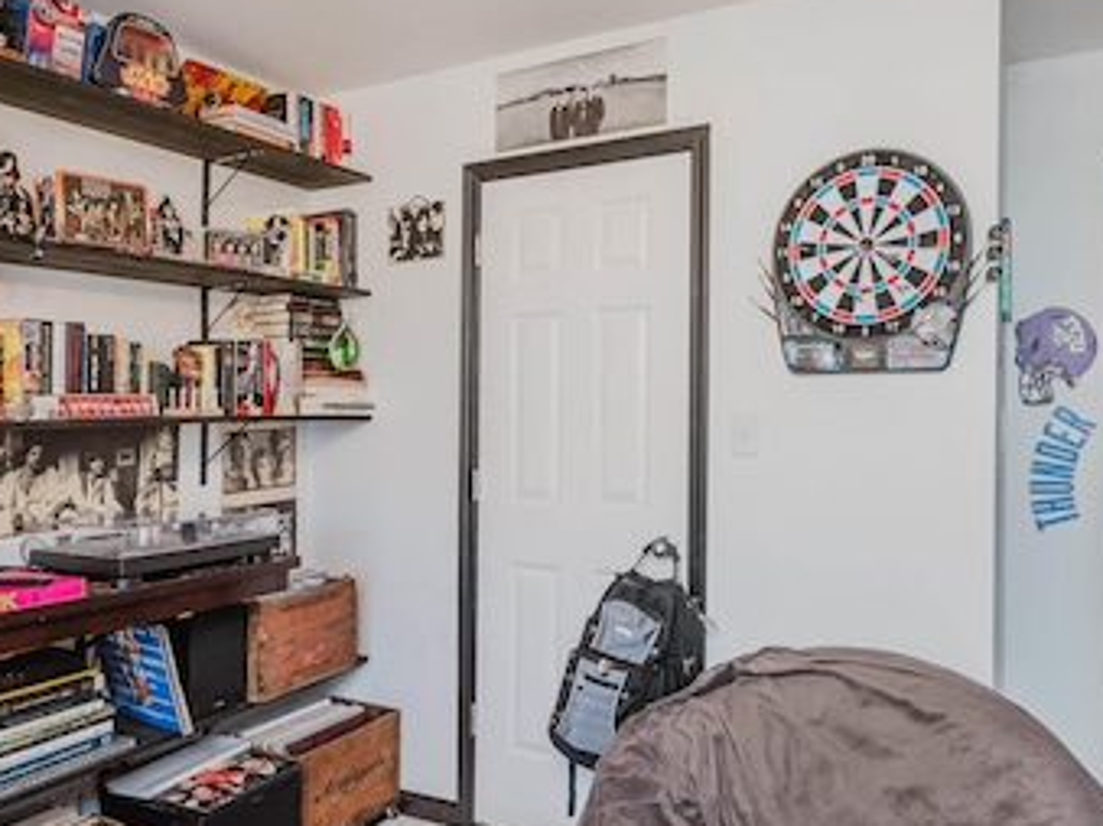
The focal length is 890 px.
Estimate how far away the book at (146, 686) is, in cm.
239.8
